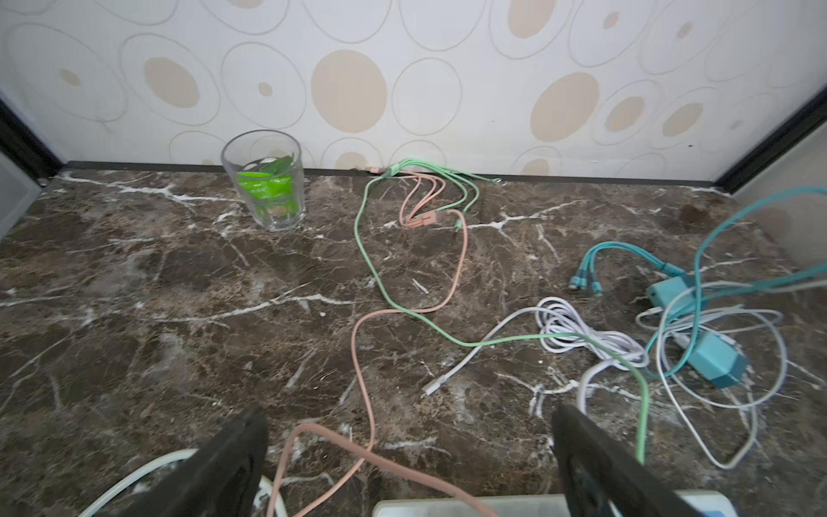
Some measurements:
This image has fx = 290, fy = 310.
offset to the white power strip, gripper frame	Right by 9.8 inches, down by 7.5 inches, forward by 2.6 inches.
